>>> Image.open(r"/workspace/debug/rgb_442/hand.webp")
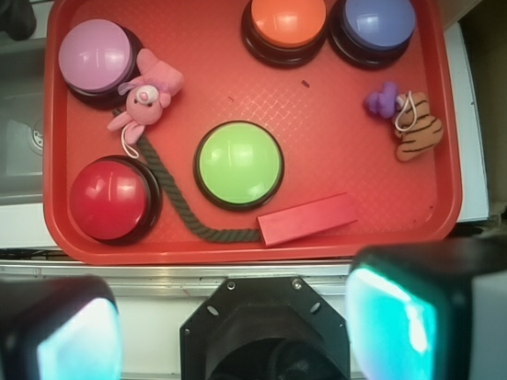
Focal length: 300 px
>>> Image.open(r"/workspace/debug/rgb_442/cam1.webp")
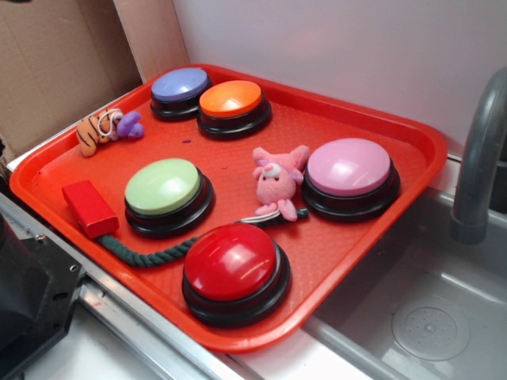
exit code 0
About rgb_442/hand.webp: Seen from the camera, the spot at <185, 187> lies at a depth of 29.8 centimetres.
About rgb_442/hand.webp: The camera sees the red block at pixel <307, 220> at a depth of 28.9 centimetres.
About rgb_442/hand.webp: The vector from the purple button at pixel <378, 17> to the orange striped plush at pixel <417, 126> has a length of 11.3 centimetres.
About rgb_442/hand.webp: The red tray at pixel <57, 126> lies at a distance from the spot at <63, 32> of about 10.5 centimetres.
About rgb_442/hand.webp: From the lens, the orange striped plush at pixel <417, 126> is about 28.7 centimetres away.
